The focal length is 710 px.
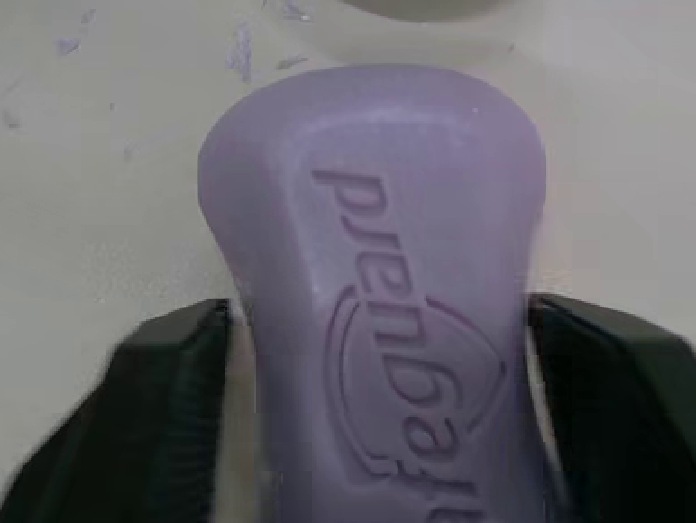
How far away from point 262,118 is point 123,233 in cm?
2.9

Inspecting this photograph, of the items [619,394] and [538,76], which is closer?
[619,394]

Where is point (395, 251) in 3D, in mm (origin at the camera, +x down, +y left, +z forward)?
(-1, -6, 88)

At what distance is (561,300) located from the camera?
0.092m

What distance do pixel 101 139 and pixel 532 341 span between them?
0.074 metres

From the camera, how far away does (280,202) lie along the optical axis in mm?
89

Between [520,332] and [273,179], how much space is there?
0.037 metres

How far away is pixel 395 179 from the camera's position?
9.1cm

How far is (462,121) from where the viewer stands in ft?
0.322

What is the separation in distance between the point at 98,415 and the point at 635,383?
0.174 ft

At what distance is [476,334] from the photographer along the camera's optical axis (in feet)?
0.282

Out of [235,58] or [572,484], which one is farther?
[235,58]

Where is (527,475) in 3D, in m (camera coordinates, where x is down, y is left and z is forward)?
(0.025, -0.021, 0.082)

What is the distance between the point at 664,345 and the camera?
0.075 metres

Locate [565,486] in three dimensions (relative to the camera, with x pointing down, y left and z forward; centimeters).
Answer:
(2.7, -2.6, 8.4)

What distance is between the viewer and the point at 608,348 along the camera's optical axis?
7.6 centimetres

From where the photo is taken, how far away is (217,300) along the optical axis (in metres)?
0.098

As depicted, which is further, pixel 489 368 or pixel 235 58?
pixel 235 58

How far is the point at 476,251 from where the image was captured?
9.0cm

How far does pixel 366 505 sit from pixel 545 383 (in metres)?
0.028
